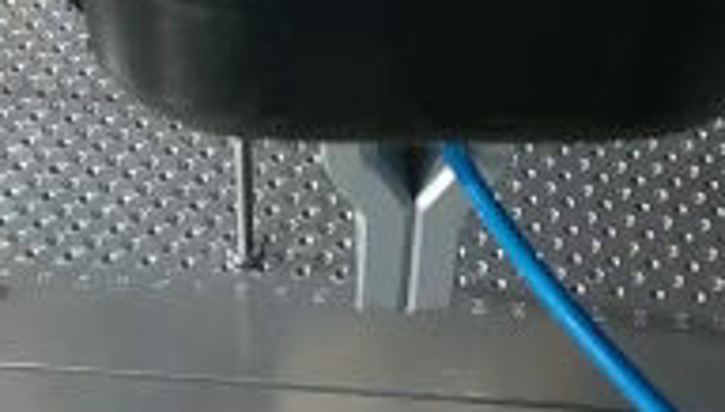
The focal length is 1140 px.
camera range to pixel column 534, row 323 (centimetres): 57.0
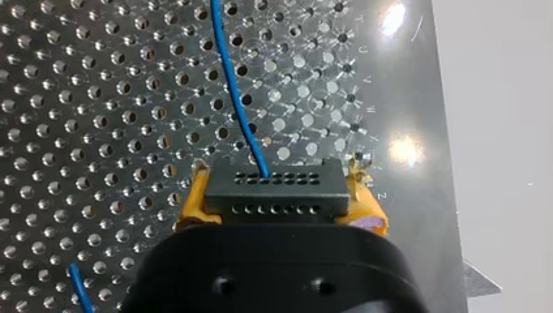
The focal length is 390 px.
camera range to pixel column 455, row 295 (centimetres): 29.3
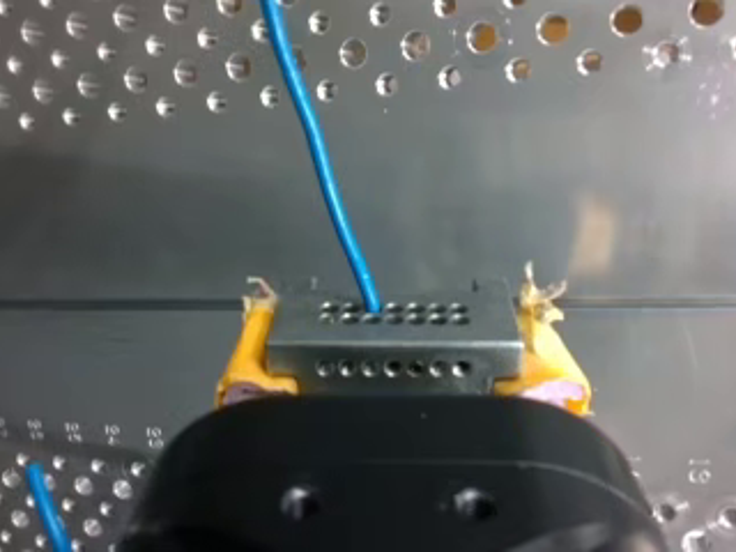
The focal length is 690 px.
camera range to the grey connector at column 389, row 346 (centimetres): 11.3
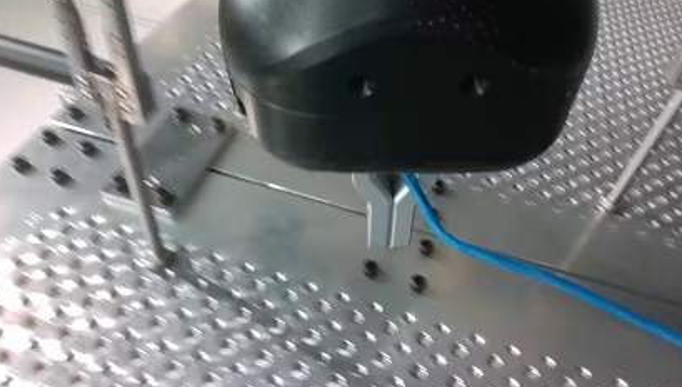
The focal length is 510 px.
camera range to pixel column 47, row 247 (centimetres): 30.3
